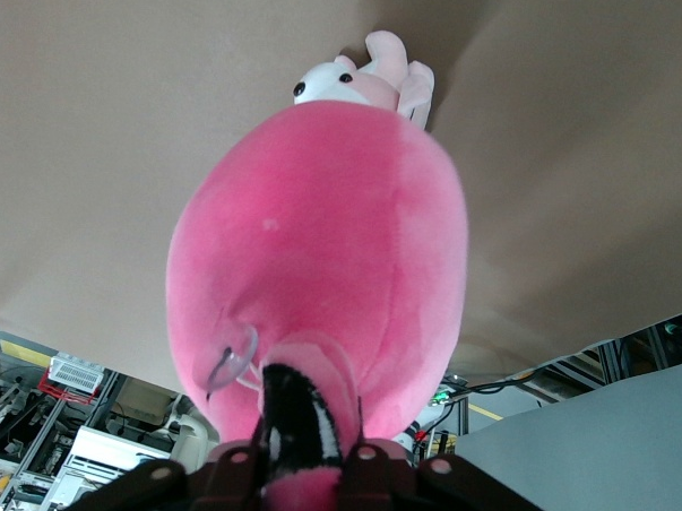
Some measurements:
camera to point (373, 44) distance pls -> Close to 0.457 m.
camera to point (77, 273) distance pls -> Close to 0.965 m.
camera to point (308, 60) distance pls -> Close to 0.506 m.
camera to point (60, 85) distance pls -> Close to 0.591 m.
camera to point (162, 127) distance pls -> Close to 0.616 m.
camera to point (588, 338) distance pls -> Close to 0.821 m.
